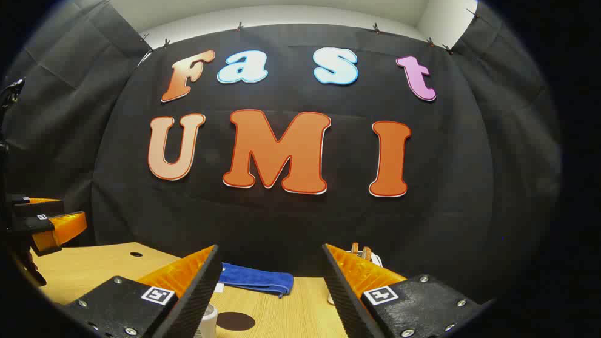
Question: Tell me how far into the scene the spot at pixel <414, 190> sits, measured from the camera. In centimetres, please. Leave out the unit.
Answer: 59.8

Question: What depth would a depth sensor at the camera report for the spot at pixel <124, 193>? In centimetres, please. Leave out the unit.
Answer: 58.0

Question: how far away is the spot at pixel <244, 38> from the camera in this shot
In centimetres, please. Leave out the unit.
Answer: 78.7

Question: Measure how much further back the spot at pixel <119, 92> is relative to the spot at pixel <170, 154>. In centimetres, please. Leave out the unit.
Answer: 10.8

